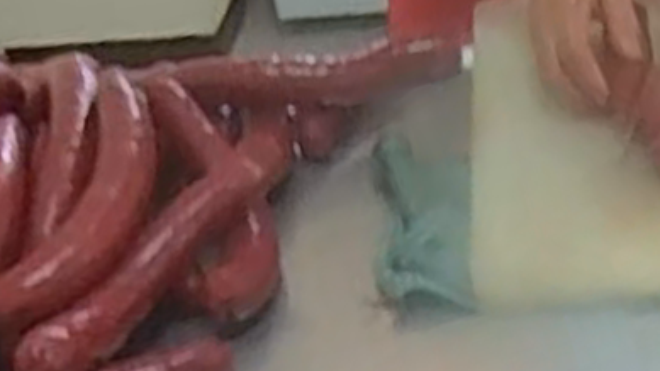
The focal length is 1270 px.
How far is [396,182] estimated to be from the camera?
3.080 ft

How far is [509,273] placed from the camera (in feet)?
2.708

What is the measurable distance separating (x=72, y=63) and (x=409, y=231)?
0.320 meters

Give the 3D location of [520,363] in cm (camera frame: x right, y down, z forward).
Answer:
(11.8, 11.1, 78.1)

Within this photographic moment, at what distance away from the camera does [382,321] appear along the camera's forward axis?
2.709 feet

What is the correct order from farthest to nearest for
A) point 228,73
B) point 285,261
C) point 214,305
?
point 228,73, point 285,261, point 214,305

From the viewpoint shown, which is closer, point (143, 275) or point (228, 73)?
point (143, 275)

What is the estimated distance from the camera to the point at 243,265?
33.22 inches

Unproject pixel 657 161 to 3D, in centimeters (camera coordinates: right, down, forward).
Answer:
(22.3, -1.6, 85.5)

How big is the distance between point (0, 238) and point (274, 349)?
0.189 metres

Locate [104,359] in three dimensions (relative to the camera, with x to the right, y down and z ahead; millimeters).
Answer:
(-136, 105, 774)

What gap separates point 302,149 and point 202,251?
19.7cm

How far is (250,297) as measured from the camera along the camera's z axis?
0.833m

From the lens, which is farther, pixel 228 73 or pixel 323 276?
pixel 228 73

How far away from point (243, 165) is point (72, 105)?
15.7 centimetres

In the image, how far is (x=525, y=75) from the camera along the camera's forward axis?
1026mm

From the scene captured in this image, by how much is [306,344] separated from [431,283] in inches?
3.59

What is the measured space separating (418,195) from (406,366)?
0.159 metres

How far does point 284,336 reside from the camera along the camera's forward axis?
83.7cm

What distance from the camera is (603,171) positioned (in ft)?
2.908

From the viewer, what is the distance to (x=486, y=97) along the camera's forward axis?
3.335 feet

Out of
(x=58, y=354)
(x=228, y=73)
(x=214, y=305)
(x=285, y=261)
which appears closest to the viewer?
(x=58, y=354)

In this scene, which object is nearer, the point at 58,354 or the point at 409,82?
the point at 58,354
